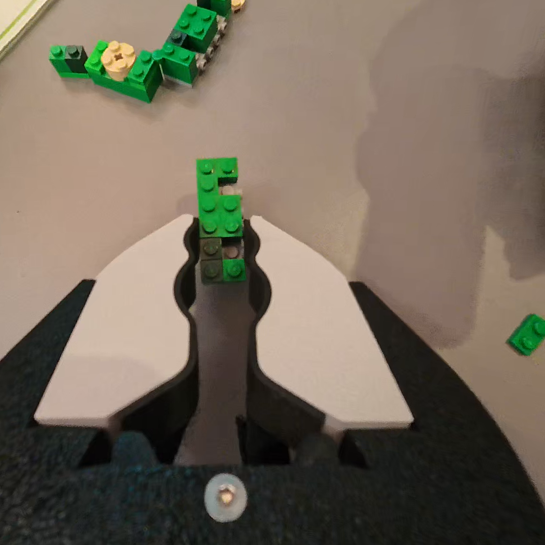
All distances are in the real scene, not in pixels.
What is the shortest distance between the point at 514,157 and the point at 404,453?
0.169 meters

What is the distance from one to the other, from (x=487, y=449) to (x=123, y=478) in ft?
0.190

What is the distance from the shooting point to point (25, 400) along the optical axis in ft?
0.203

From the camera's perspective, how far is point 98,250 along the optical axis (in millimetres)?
154

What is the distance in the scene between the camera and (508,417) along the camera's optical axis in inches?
6.40

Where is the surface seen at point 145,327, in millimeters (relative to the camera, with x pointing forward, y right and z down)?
(79, -29, 12)

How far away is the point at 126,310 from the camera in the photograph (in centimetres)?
8.2

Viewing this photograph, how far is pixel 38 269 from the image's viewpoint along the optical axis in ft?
0.492

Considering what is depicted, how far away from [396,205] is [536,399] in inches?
3.69

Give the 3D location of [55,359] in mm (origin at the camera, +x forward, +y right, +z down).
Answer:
(69, -44, 17)

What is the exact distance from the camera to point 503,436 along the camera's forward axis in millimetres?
70

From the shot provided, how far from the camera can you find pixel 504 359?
166mm

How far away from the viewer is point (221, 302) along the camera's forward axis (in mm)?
157

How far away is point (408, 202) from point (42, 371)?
15.8cm

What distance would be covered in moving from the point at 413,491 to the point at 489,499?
0.011 meters

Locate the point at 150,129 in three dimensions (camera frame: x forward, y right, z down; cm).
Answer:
(16.6, -6.1, -7.1)

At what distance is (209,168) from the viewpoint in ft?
0.430
